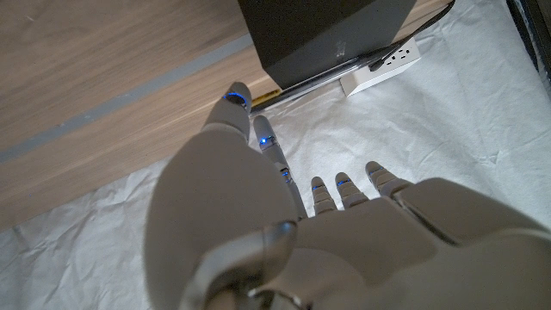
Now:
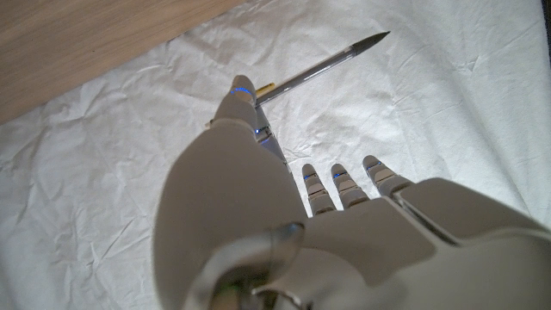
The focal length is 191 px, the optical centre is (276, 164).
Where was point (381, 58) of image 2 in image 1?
[401, 154]
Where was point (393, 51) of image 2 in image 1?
[412, 147]
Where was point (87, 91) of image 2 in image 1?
[132, 179]
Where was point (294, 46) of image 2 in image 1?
[317, 144]
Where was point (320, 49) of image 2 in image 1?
[342, 146]
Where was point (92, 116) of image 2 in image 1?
[133, 201]
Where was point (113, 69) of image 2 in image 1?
[157, 161]
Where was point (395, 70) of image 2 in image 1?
[416, 164]
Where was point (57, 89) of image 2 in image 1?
[109, 180]
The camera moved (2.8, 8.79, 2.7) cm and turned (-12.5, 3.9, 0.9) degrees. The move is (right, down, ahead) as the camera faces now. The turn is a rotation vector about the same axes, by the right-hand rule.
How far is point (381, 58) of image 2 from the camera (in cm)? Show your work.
In image 1: (401, 154)
Lens distortion: small, but non-square pixels can throw off triangulation
Depth: about 40.7 cm
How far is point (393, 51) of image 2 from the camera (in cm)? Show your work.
In image 1: (412, 147)
Lens distortion: small, but non-square pixels can throw off triangulation
Depth: about 40.6 cm
